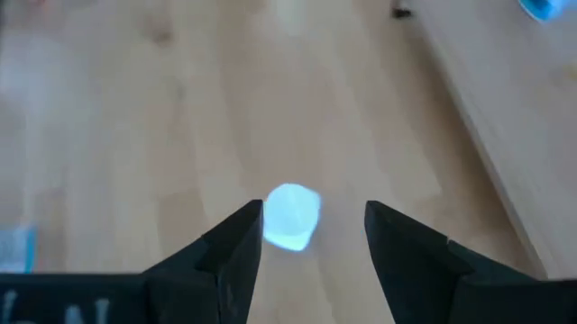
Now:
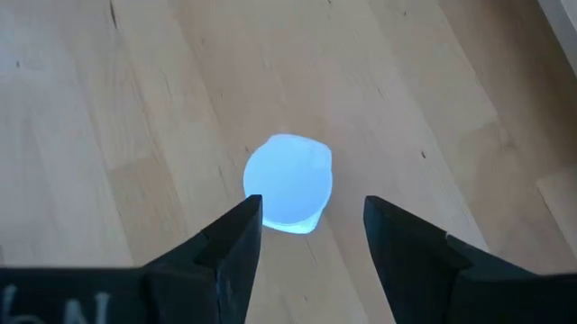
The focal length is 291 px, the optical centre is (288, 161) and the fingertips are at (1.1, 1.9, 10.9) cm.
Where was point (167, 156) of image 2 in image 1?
[203, 191]
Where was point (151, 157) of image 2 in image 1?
[191, 190]
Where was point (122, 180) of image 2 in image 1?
[168, 205]
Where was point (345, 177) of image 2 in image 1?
[331, 219]
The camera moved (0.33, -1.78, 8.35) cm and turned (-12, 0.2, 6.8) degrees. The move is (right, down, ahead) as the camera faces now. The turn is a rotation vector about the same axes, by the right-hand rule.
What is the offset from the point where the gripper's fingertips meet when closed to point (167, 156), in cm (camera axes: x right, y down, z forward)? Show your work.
Same point in image 1: (203, 191)
Lens distortion: small
Corrected for the turn = (203, 191) rotated by (12, -0.2, -6.8) degrees = (203, 140)
Disparity in x = 203 - 167 = 36 px
Pixels from centre = 203 - 288 = -85 px
Depth = (focal length * move right - pixels from centre * move ahead) / disparity = (291 * 0.33 - (-85) * 8.35) / 36 = (96.03 - (-709.75)) / 36 = 805.78 / 36 = 22.4 cm
Right of the camera = (x - centre x) * depth / focal length = (167 - 288) * 22.4 / 291 = -9.3 cm
Down from the camera = (y - centre y) * depth / focal length = (156 - 161) * 22.4 / 291 = -0.4 cm
Offset = (right, down, depth) - fingertips = (-9.3, -0.4, 22.4) - (1.1, 1.9, 10.9) = (-10.4, -2.3, 11.5) cm
Between the fingers? no
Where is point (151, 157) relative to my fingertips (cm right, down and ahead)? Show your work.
Same point in image 1: (191, 190)
Lens distortion: small
Corrected for the turn = (191, 190) rotated by (12, -0.2, -6.8) degrees = (191, 140)
Disparity in x = 191 - 151 = 40 px
Pixels from centre = 191 - 288 = -97 px
Depth = (focal length * move right - pixels from centre * move ahead) / disparity = (291 * 0.33 - (-97) * 8.35) / 40 = (96.03 - (-809.95)) / 40 = 905.98 / 40 = 22.6 cm
Right of the camera = (x - centre x) * depth / focal length = (151 - 288) * 22.6 / 291 = -10.6 cm
Down from the camera = (y - centre y) * depth / focal length = (157 - 161) * 22.6 / 291 = -0.3 cm
Offset = (right, down, depth) - fingertips = (-10.6, -0.3, 22.6) - (1.1, 1.9, 10.9) = (-11.7, -2.2, 11.7) cm
Between the fingers? no
